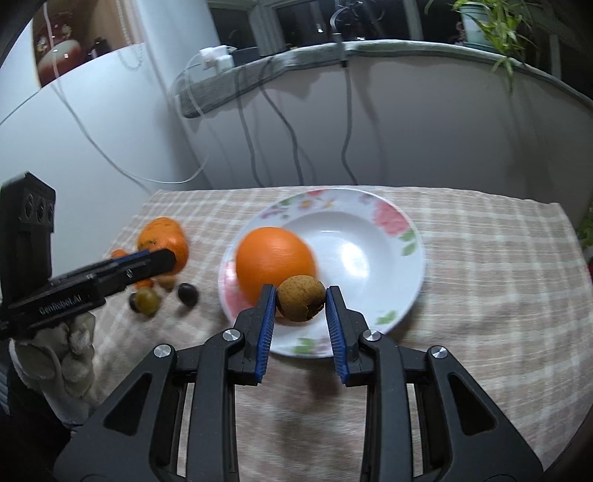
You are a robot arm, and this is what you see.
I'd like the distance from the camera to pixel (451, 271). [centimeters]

17.7 centimeters

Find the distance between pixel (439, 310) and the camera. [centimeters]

15.6 centimeters

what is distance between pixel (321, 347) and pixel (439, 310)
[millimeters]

104 millimeters

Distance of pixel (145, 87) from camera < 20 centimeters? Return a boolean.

False

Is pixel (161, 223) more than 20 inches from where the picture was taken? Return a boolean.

False

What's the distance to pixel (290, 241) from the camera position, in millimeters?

167 millimeters

